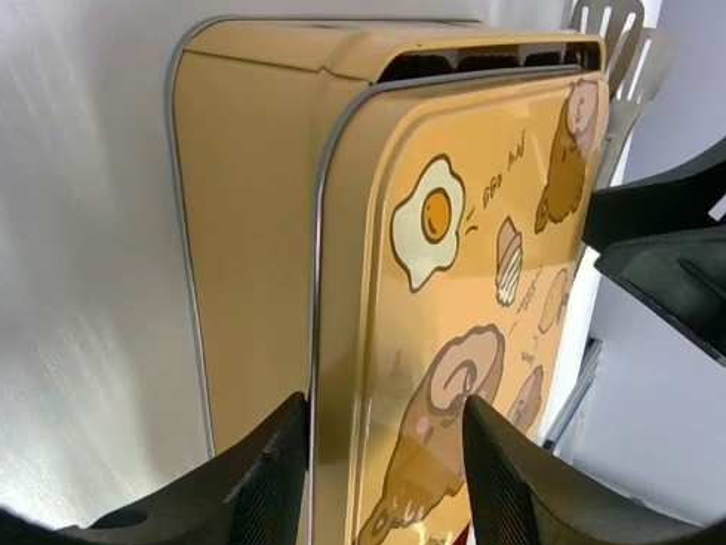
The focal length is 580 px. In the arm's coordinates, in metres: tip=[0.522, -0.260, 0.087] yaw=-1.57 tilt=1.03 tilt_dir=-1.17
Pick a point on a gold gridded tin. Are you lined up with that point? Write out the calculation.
Gold gridded tin: pixel (443, 187)
Where the gripper would land if it went straight down: (383, 403)
Error right in the picture ~ 0.016 m
Error up in the picture ~ 0.053 m
Picture right, in the arm's axes = (cos(yaw), sin(yaw)) = (cos(-1.57), sin(-1.57)) = (0.001, -1.000)
Picture up, in the arm's axes = (-sin(yaw), cos(yaw)) = (1.000, 0.001)
Move = error right * picture right + error up * picture up = 0.016 * (0.001, -1.000) + 0.053 * (1.000, 0.001) = (0.053, -0.016) m
New position = tip + move = (0.522, -0.260) + (0.053, -0.016) = (0.575, -0.276) m
Distance to move = sqrt(0.053**2 + (-0.016)**2) = 0.055 m
Lined up (within 0.02 m)? 0.055 >= 0.02, so no
